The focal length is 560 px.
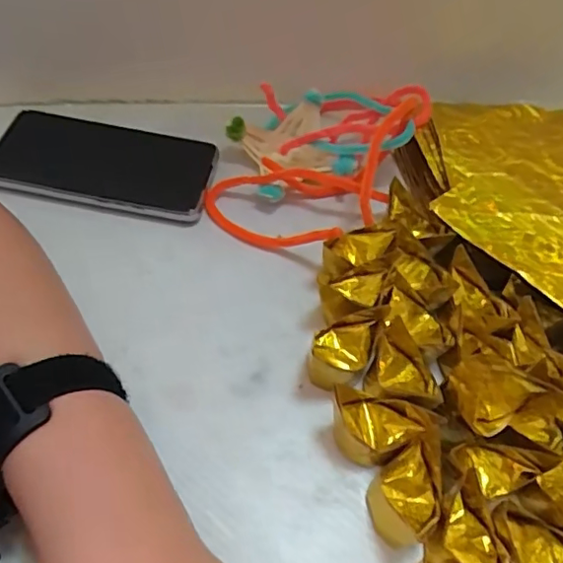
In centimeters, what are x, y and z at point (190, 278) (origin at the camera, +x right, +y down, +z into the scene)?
(-6.2, -0.2, 38.6)

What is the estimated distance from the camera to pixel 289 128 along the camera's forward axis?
46.0cm

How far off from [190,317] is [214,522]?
0.12 metres

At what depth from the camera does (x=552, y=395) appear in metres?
0.29

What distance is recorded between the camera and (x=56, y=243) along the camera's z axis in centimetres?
39.0

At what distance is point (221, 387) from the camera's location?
1.127ft

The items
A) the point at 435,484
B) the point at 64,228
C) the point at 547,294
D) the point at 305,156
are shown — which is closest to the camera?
the point at 435,484

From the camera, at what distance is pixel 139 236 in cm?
40.2

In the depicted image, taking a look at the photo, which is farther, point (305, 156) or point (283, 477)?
point (305, 156)

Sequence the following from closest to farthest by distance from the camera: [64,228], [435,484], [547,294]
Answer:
[435,484] → [547,294] → [64,228]

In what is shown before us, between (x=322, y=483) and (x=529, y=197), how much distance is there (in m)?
0.24

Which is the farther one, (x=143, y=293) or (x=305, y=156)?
(x=305, y=156)

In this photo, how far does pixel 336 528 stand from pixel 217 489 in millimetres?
67

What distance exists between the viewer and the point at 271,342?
14.32 inches

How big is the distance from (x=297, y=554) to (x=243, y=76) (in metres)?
0.33

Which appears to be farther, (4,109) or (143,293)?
(4,109)

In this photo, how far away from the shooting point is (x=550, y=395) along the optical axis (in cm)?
29.6

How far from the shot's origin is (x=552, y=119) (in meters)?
0.47

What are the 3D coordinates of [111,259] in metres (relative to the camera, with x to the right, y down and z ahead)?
(-0.118, -0.015, 0.389)

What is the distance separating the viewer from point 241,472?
0.32 meters

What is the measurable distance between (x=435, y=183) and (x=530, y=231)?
7.7cm

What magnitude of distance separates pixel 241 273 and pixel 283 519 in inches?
6.30

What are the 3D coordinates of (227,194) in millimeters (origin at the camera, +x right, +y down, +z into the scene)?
(-41, -66, 424)
